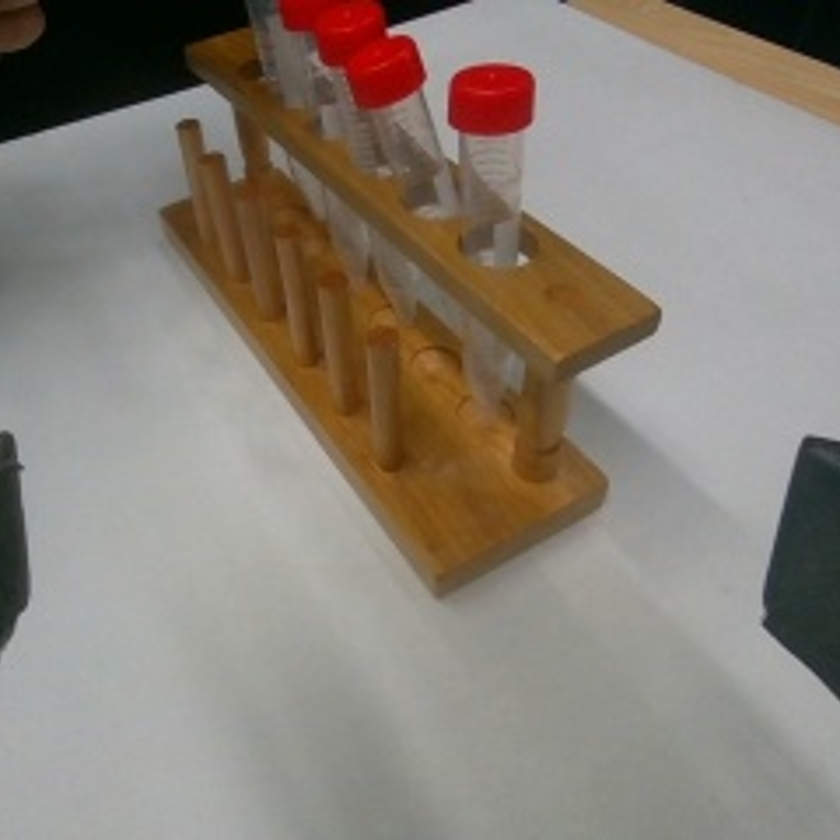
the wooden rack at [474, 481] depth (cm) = 24.8
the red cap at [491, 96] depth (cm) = 18.2
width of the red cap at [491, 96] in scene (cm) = 2.0
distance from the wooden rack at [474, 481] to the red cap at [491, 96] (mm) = 119
